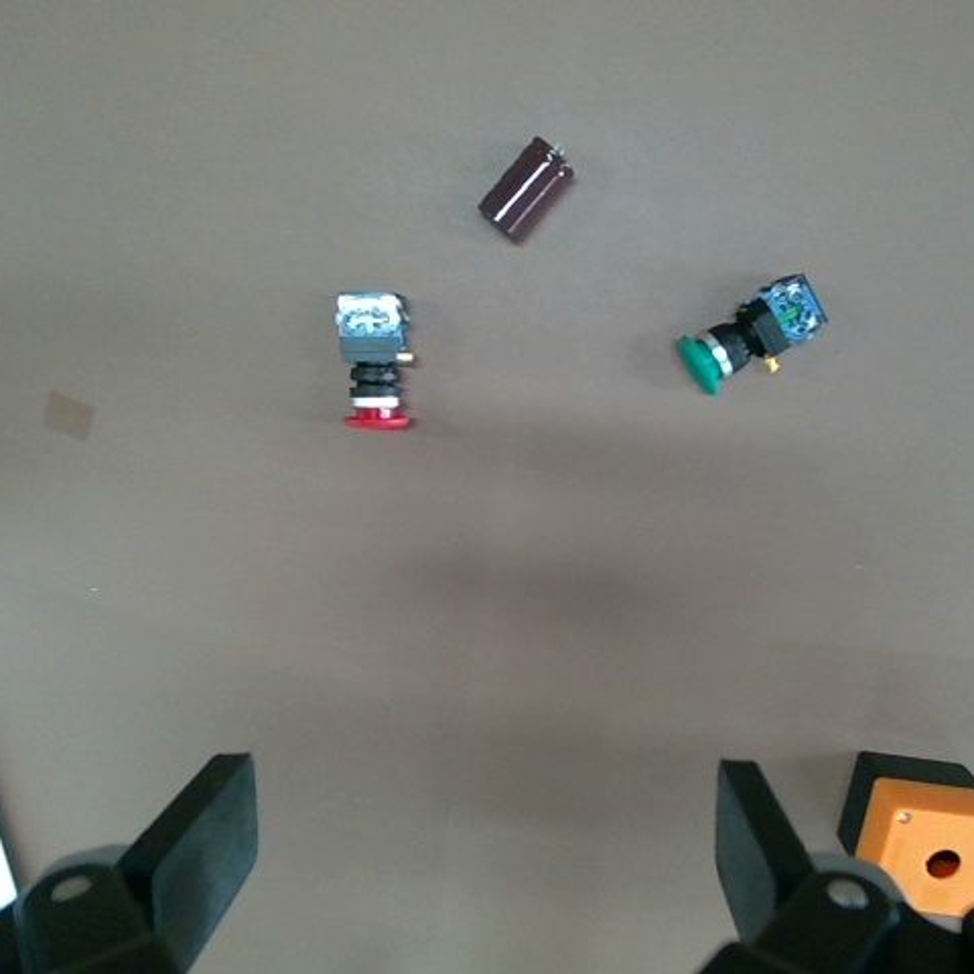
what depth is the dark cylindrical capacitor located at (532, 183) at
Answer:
The camera sees the dark cylindrical capacitor located at (532, 183) at a depth of 43.3 cm.
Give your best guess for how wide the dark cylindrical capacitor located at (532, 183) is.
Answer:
Side to side, the width of the dark cylindrical capacitor located at (532, 183) is about 3.1 cm.
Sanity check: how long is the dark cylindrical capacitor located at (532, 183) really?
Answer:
The actual length of the dark cylindrical capacitor located at (532, 183) is close to 5.3 cm.
